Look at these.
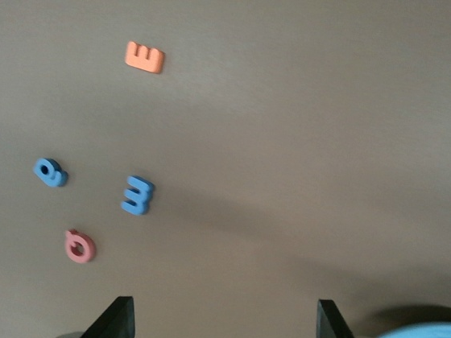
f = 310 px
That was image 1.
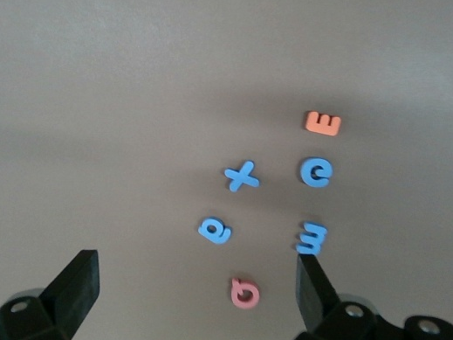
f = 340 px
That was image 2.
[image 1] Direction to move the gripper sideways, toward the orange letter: left.
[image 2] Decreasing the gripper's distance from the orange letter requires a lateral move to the right.
